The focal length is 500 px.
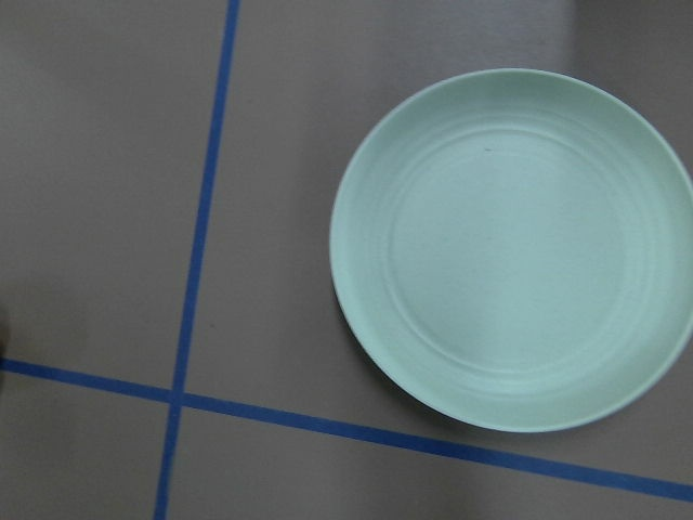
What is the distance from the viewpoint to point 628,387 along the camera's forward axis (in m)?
0.30

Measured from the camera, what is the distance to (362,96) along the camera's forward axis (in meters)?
0.38

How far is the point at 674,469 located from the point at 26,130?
552 millimetres

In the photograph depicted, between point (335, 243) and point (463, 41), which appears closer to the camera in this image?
point (335, 243)

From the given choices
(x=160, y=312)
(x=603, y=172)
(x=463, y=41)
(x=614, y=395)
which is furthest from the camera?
(x=160, y=312)

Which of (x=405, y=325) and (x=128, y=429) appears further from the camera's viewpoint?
(x=128, y=429)

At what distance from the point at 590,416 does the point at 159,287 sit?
1.036 feet

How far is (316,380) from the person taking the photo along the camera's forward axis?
36.3 cm

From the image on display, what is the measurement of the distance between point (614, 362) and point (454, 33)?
0.25 metres

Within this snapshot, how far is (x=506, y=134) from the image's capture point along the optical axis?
346 millimetres

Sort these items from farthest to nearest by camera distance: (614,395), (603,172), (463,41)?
(463,41), (603,172), (614,395)

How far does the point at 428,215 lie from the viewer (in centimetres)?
35.2

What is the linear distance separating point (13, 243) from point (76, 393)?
13.9 cm

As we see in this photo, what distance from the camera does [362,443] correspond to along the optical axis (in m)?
0.35

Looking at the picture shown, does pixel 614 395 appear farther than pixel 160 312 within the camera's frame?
No

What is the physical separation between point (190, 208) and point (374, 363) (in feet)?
0.61

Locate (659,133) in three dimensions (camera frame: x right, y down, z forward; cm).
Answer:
(21.0, -8.4, 33.4)

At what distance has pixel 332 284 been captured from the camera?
0.37 m

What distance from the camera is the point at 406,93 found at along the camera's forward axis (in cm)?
36.9

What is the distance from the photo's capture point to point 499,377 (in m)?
0.33

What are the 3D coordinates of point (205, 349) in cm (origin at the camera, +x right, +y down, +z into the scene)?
(-10.8, 6.9, 38.0)

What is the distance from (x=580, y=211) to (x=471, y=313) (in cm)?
10.0

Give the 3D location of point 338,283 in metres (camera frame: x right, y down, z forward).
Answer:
(-0.006, 0.017, 0.337)
